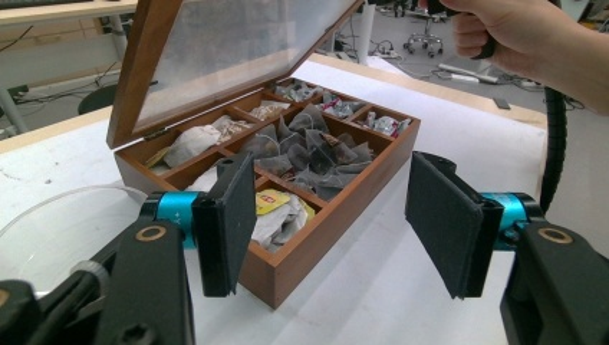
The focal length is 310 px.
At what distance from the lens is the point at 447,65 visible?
2903 mm

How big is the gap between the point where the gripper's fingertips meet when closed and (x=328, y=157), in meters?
0.202

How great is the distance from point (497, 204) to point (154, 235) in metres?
0.080

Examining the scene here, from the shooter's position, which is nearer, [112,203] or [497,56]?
[112,203]

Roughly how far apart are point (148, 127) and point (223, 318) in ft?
0.620

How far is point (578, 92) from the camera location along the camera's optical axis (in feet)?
0.996

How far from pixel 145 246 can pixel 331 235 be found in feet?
0.661

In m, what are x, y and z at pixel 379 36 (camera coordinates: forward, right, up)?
(3.362, 0.813, 1.469)

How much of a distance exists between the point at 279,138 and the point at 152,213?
25.6cm

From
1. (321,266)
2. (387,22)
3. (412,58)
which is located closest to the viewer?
(321,266)

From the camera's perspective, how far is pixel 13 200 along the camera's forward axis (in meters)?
0.295

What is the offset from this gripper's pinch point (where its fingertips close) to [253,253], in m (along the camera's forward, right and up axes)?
(0.086, -0.042, -0.050)

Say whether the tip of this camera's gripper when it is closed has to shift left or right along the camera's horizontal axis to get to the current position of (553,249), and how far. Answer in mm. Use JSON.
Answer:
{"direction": "right", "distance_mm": 41}

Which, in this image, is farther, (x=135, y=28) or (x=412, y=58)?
(x=412, y=58)

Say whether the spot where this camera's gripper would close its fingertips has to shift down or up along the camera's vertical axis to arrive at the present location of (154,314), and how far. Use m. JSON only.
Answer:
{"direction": "down", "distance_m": 0.021}

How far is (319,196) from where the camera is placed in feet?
0.867

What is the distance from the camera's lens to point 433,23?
3777mm

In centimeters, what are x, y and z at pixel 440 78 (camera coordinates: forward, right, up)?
(265.1, 115.6, 80.4)

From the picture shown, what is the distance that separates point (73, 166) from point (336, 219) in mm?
298

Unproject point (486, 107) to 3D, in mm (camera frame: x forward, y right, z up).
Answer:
(570, 333, 120)

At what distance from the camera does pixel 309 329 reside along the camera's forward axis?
0.212m

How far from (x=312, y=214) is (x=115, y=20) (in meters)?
1.848

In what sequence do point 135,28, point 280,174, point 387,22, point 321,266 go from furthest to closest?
point 387,22 → point 280,174 → point 321,266 → point 135,28

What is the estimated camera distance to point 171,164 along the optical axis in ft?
0.940

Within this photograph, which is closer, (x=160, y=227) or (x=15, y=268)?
(x=160, y=227)

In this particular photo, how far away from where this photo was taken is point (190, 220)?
0.082 meters

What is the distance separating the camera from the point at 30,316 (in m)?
0.054
